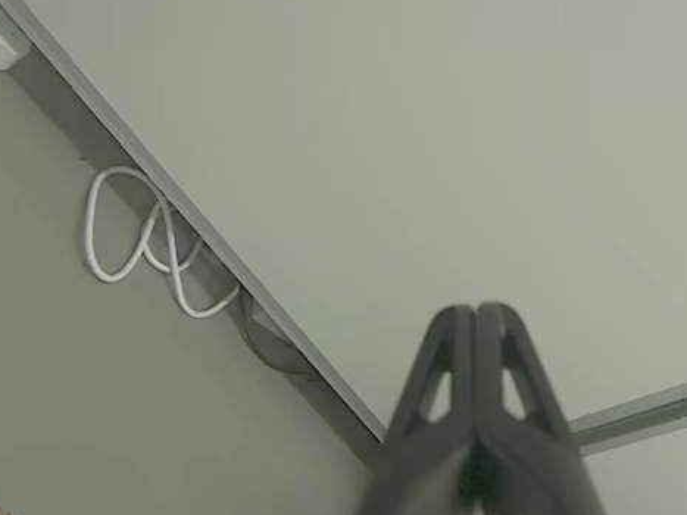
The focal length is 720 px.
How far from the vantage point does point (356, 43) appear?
67.6 centimetres

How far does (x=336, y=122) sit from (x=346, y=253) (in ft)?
0.51

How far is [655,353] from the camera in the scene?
0.80 metres

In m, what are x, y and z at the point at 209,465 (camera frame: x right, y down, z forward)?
(-0.137, 0.220, 0.797)

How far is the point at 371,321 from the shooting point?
859mm

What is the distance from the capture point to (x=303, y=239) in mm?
812

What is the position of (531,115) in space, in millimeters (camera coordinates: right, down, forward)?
(180, -137, 673)

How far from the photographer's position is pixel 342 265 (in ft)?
2.69

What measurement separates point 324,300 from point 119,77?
31.1cm

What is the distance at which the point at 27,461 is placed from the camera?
2.108 feet

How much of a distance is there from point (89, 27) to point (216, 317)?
344 mm

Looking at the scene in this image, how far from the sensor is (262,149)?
2.490 feet

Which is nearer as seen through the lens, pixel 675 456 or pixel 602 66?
pixel 602 66

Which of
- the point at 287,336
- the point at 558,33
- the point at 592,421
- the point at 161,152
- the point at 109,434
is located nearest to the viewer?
the point at 558,33

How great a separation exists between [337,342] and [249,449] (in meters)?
0.16

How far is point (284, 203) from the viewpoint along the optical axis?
0.79m

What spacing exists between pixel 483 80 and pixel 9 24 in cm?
45.4

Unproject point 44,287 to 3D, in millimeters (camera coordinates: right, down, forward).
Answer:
(-267, 28, 723)

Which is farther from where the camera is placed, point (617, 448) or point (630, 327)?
point (617, 448)

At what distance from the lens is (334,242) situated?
806mm

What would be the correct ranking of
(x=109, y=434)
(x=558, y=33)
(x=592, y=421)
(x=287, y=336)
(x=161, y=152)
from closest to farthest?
1. (x=558, y=33)
2. (x=109, y=434)
3. (x=161, y=152)
4. (x=592, y=421)
5. (x=287, y=336)

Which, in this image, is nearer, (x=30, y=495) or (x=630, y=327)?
(x=30, y=495)

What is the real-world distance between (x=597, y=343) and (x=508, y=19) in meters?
0.39
